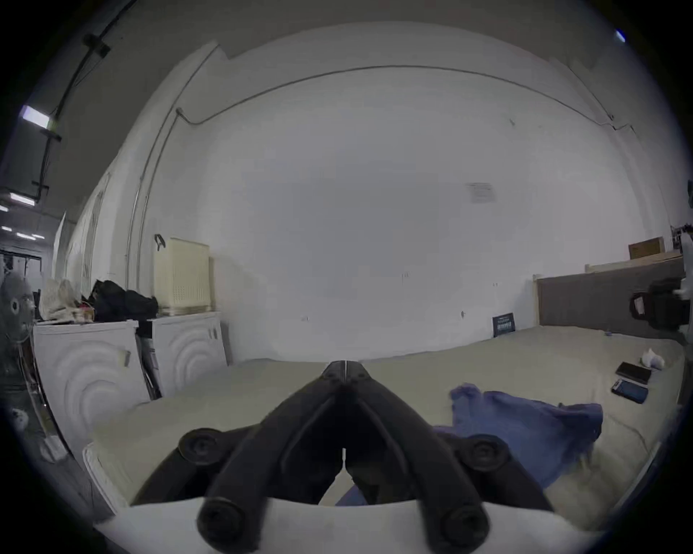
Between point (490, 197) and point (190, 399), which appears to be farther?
point (490, 197)

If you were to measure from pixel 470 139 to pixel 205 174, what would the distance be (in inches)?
91.15

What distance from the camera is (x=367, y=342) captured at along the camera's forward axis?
1180 mm

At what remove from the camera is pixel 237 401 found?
614mm

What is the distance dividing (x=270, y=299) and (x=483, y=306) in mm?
1385

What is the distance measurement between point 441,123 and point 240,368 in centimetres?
227.6

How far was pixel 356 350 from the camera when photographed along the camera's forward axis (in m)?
1.183

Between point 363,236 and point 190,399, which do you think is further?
point 363,236

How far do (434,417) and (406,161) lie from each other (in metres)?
1.444

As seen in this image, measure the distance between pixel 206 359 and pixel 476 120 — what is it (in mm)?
2738

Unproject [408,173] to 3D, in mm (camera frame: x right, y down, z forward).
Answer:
(413, -708, 1233)

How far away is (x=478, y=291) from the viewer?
1121mm

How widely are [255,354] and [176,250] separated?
873 mm

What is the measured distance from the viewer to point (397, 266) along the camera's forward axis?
1.198 m

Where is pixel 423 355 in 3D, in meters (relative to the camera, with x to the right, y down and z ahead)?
(0.427, 0.435, 1.046)

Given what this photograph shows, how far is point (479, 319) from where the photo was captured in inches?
43.47

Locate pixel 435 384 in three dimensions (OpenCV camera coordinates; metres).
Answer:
(0.330, 0.398, 0.654)

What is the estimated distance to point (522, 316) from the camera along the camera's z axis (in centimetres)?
105.4

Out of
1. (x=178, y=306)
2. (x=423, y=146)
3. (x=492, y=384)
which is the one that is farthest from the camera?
(x=423, y=146)

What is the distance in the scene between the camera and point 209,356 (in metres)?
1.017

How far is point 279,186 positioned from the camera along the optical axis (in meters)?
1.332

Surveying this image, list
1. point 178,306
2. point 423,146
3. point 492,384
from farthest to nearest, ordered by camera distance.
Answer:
point 423,146 → point 178,306 → point 492,384

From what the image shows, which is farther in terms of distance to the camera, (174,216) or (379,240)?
(174,216)
